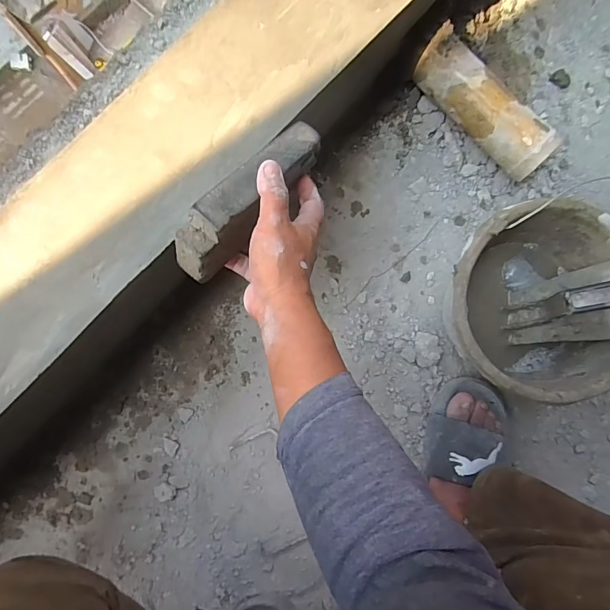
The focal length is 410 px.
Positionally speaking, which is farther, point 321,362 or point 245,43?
point 245,43

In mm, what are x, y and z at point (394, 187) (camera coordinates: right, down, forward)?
(136, -179, 637)

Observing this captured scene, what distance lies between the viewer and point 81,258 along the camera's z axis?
0.368 metres

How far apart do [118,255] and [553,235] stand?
1.748 feet

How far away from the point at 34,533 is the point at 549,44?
1.060 metres

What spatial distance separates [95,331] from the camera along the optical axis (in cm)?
53.8

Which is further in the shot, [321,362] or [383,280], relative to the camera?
[383,280]

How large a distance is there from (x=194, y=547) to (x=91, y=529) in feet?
0.469

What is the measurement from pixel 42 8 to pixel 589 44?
81.3 cm

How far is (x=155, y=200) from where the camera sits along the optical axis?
38.1 centimetres

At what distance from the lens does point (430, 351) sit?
61.1 centimetres

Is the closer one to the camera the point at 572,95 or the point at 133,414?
the point at 133,414

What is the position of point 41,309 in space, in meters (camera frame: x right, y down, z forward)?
(-0.233, 0.004, 0.363)

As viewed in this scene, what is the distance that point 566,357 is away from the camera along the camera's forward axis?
553 millimetres

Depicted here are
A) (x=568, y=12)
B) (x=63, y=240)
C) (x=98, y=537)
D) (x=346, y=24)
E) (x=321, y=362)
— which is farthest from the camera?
(x=568, y=12)

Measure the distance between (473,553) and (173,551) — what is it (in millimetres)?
463

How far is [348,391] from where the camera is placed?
12.75 inches

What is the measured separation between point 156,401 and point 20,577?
0.240 m

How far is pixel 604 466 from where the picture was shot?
0.656 meters

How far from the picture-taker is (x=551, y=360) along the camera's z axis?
56.7 cm

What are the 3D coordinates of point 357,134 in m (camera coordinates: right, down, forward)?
(0.077, -0.248, 0.606)

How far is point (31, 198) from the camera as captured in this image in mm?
366

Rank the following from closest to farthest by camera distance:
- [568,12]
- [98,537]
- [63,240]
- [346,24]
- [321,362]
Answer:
[321,362] → [63,240] → [346,24] → [98,537] → [568,12]
